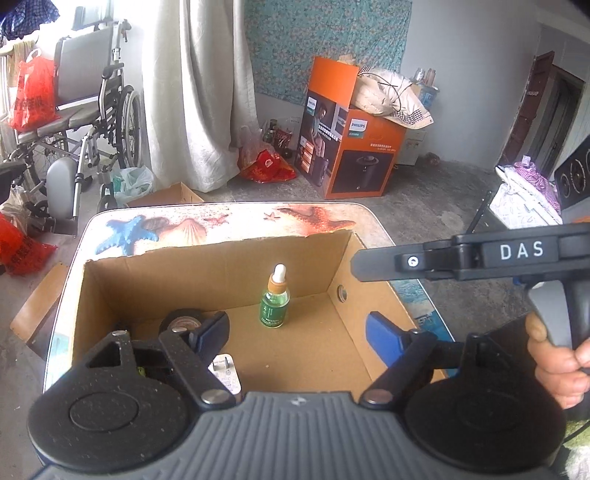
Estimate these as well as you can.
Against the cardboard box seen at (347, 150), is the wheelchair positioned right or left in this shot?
Left
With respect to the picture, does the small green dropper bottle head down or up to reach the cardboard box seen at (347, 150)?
Up
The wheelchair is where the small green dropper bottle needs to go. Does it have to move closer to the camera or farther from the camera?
Farther
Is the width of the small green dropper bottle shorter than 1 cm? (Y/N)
N
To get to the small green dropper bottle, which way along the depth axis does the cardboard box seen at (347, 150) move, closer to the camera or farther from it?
Closer
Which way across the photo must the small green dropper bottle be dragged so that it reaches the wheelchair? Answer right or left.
Left
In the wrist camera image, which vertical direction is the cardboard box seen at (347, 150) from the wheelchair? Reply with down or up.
Down
